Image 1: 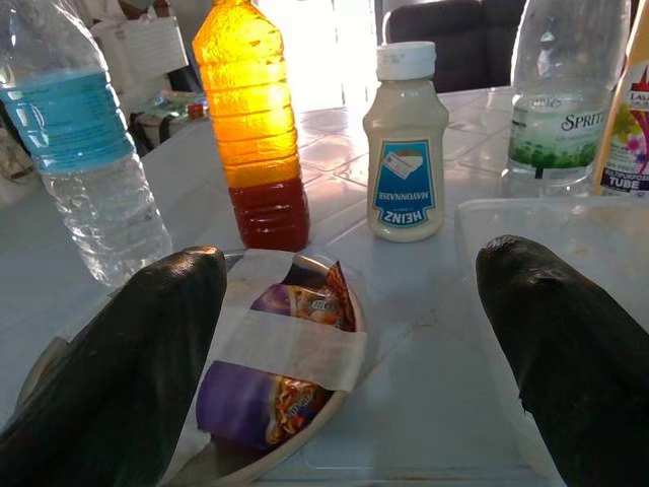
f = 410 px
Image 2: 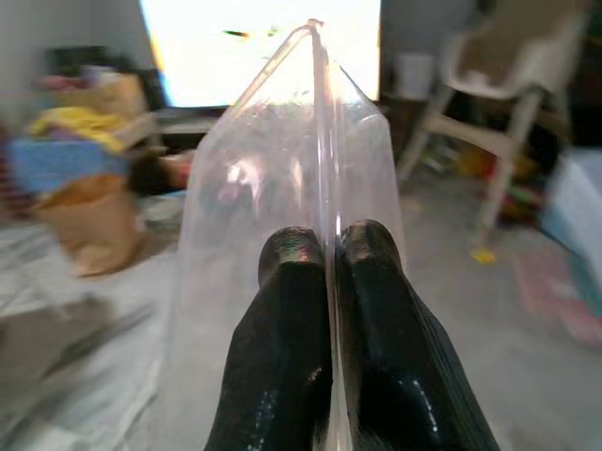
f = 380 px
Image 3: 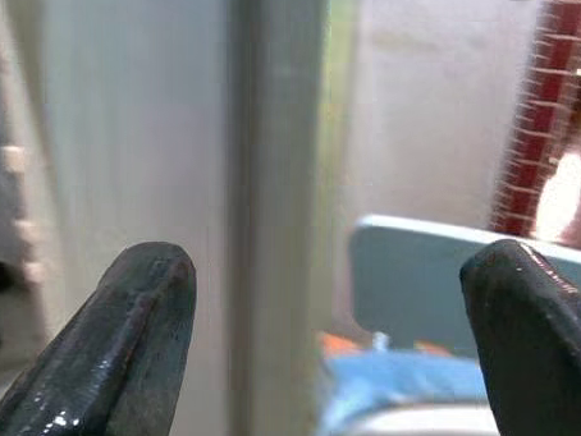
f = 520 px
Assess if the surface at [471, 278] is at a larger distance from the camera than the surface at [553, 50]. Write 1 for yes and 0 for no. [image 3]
0
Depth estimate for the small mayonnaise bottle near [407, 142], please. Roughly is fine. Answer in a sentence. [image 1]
The small mayonnaise bottle near [407, 142] sits 29 centimeters from the camera.
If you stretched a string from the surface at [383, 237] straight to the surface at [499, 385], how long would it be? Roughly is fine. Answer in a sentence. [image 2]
Taking depth into account, the surface at [383, 237] and the surface at [499, 385] are 105 centimeters apart.
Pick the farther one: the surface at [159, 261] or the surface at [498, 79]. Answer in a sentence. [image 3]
Out of the surface at [159, 261] and the surface at [498, 79], the one further from the camera is the surface at [498, 79].
